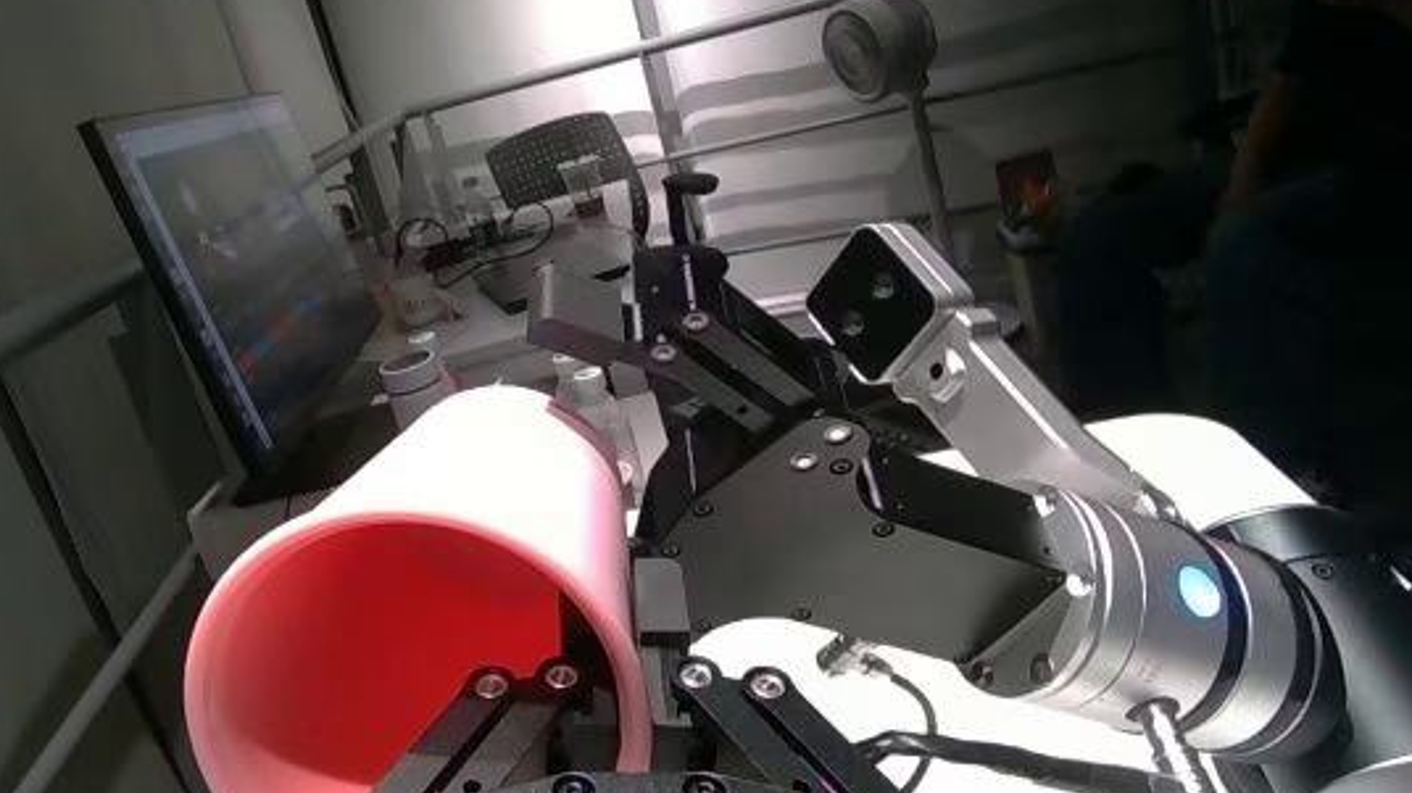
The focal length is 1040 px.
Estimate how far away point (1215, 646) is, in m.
0.257
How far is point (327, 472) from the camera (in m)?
1.218
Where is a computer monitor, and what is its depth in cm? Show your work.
Location: (214, 188)
Endpoints: (179, 111), (319, 403)
Size in the image = √((319 − 179)² + (403 − 111)²) = 324 px
Real size ≈ 35.2 cm
Depth = focal length × real size ÷ size in the image = 1040 × 35.2 ÷ 324 = 113.0 cm
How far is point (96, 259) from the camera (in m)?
1.563
